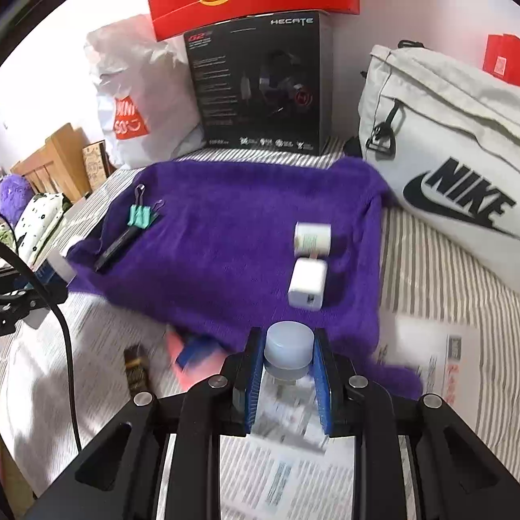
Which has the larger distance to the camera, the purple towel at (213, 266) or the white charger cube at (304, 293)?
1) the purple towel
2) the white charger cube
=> 1
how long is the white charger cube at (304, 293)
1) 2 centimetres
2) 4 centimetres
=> 2
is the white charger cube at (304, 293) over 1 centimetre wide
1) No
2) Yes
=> 2
